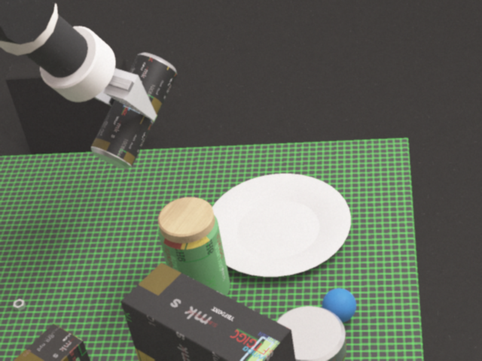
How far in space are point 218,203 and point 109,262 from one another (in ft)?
0.535

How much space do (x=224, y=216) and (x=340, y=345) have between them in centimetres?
28.3

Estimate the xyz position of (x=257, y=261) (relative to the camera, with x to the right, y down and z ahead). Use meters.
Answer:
(0.021, 0.101, 1.249)

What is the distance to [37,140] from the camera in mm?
2962

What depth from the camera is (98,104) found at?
2.853 meters

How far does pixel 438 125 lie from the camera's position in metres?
2.863

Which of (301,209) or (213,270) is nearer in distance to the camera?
(213,270)

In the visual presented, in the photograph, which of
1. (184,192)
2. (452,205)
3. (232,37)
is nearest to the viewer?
(184,192)

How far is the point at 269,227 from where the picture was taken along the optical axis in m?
1.299

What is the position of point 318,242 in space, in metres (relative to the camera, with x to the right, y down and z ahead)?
(0.099, 0.079, 1.262)

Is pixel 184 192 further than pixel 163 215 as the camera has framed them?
Yes

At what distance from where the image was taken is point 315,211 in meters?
1.308

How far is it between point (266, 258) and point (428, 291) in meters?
1.236

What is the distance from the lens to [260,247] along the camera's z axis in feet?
4.177

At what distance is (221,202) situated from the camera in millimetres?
1330

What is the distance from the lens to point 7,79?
2.818 metres

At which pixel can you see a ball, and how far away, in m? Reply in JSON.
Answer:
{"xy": [340, 304], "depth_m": 1.145}

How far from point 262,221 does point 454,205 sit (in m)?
1.409
